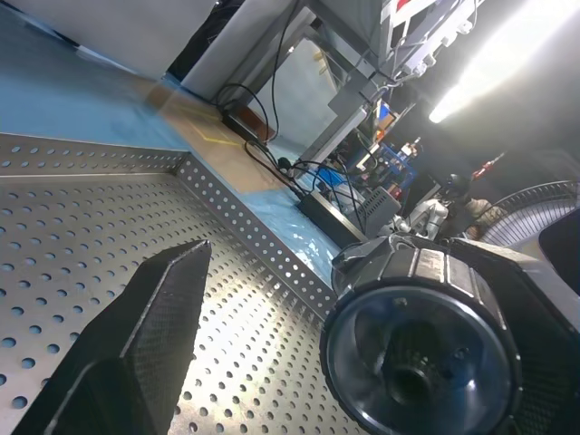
Of the spot at x=281, y=236 and the spot at x=527, y=260, which one is farther from the camera?
the spot at x=281, y=236
how far the spot at x=333, y=24 from the spot at x=19, y=137
Roughly is fine.
90 centimetres
Work out how far the spot at x=317, y=147 is from the spot at x=281, y=236. Roughly is fine.
49 centimetres
What is the depth value of the spot at x=317, y=147? Roughly is fine.
103 centimetres
